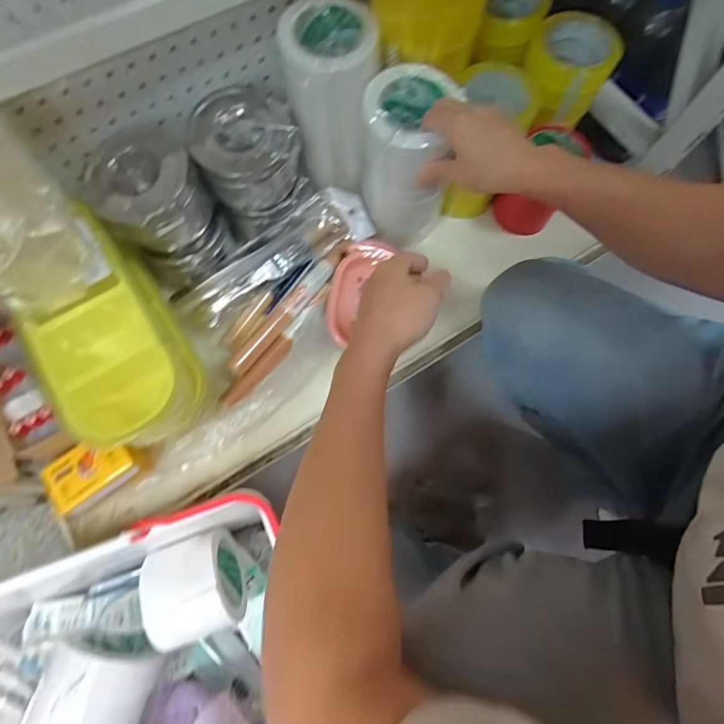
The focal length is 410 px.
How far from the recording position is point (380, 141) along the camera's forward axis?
44.6 centimetres

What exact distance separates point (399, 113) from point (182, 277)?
34.4 centimetres

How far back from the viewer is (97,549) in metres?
0.426

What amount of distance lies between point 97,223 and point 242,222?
17.4 cm

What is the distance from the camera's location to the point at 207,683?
523 mm

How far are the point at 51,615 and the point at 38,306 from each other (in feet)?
1.391

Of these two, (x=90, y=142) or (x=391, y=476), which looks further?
(x=391, y=476)

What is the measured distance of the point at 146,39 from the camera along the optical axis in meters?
0.432

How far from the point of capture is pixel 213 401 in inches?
21.49

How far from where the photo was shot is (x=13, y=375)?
0.470 metres

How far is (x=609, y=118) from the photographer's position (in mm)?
691

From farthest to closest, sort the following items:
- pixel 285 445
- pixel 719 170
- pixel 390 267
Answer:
pixel 719 170, pixel 285 445, pixel 390 267

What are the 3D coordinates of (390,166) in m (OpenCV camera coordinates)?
(0.033, -0.224, 0.475)

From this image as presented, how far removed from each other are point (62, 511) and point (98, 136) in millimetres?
438

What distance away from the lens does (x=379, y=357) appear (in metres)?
0.290

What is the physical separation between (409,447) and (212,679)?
1.331 feet

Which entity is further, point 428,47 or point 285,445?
point 285,445

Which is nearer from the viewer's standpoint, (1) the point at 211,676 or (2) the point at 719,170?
(1) the point at 211,676

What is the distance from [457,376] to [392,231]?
270 millimetres

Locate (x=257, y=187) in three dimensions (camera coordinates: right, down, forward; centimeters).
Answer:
(-12.8, -21.3, 50.7)

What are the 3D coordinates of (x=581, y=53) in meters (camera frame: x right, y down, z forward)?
(0.279, -0.391, 0.526)

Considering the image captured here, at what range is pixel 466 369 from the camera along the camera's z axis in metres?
0.709

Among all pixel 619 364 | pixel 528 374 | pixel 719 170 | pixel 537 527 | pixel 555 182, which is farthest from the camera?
pixel 719 170
